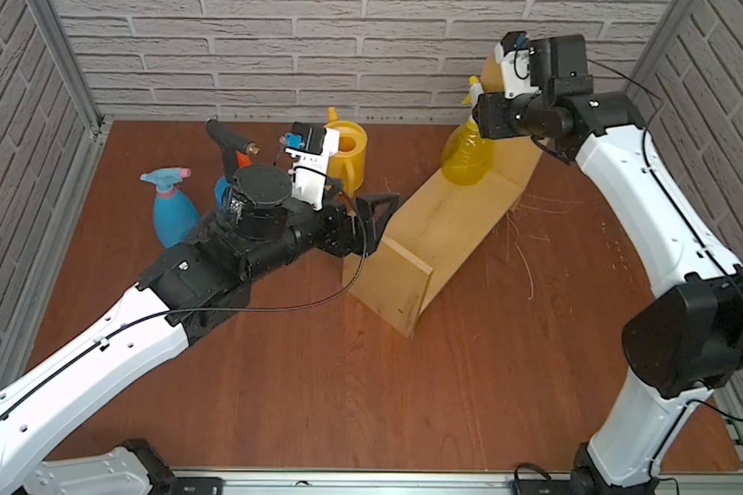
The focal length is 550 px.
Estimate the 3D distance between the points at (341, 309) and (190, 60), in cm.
60.0
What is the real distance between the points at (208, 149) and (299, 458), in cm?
49.6
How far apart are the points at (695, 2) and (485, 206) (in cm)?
52.8
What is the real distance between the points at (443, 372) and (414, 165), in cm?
43.9
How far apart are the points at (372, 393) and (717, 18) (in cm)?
86.9
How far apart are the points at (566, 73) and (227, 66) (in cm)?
71.7
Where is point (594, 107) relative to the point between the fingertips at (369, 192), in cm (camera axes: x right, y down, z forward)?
23.9, -9.5, -8.4
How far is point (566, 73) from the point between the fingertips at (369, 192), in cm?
27.3
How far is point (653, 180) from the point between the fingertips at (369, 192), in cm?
30.4
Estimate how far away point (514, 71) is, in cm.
73.5
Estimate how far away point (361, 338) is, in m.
0.918
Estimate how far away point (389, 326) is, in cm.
92.7
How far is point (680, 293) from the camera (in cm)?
46.7
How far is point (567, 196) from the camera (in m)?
1.108
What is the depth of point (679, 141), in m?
1.042
